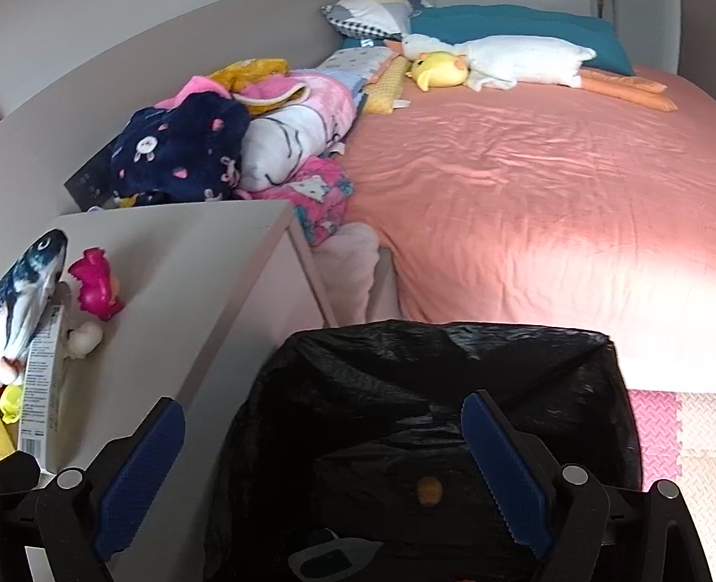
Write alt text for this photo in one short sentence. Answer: A robot gripper reaches over a lined bin in a bedroom, with a bed and soft toys behind it.
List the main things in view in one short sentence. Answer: In view are a bed with pillows and plush toys, a pile of colourful fabrics, a pale surface with small toys and a box, a lined bin and a gripper.
Which is further into the scene, the pink bed seen at 567,230 or the plush goose seen at 518,59? Answer: The plush goose.
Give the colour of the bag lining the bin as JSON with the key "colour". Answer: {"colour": "black"}
Quick one: pixel 598,166 or pixel 622,440, which is farther out from the camera? Answer: Pixel 598,166.
What depth does the camera see pixel 411,520 at? Round it. Answer: 15 inches.
